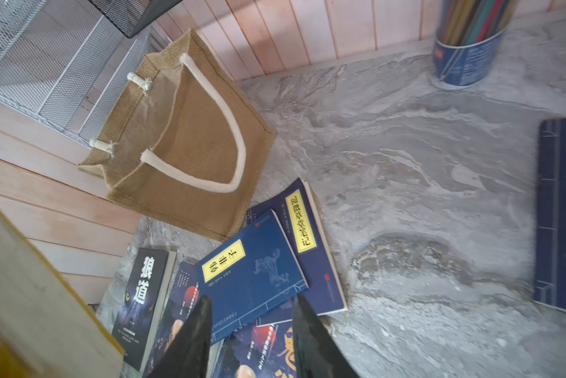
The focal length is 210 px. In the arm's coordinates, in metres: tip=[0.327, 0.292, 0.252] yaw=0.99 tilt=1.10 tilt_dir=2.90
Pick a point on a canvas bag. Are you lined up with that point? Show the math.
Canvas bag: pixel (174, 128)
Going straight down, the gripper lands at: (358, 317)
Error right in the picture ≈ -0.131 m
Error up in the picture ≈ 0.188 m
Picture right, in the arm's axes = (cos(yaw), sin(yaw)) = (cos(0.99), sin(0.99)) = (0.549, 0.836)
Picture up, in the arm's axes = (-sin(yaw), cos(yaw)) = (-0.836, 0.549)
Move = error right * picture right + error up * picture up = -0.131 * (0.549, 0.836) + 0.188 * (-0.836, 0.549) = (-0.229, -0.006) m
New position = tip + move = (0.327, 0.292) + (-0.229, -0.006) = (0.098, 0.286) m
Length of the move = sqrt((-0.229)^2 + (-0.006)^2) = 0.229 m
Lined up (within 0.02 m)? 0.229 >= 0.02, so no
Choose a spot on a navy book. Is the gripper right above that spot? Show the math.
Navy book: pixel (293, 205)
Going straight down, the gripper lands at: (358, 317)
Error right in the picture ≈ -0.064 m
Error up in the picture ≈ 0.154 m
Picture right, in the arm's axes = (cos(yaw), sin(yaw)) = (cos(0.99), sin(0.99)) = (0.549, 0.836)
Picture up, in the arm's axes = (-sin(yaw), cos(yaw)) = (-0.836, 0.549)
Move = error right * picture right + error up * picture up = -0.064 * (0.549, 0.836) + 0.154 * (-0.836, 0.549) = (-0.164, 0.031) m
New position = tip + move = (0.327, 0.292) + (-0.164, 0.031) = (0.163, 0.323) m
Length of the move = sqrt((-0.164)^2 + 0.031^2) = 0.167 m
Lined up (within 0.02 m)? 0.167 >= 0.02, so no
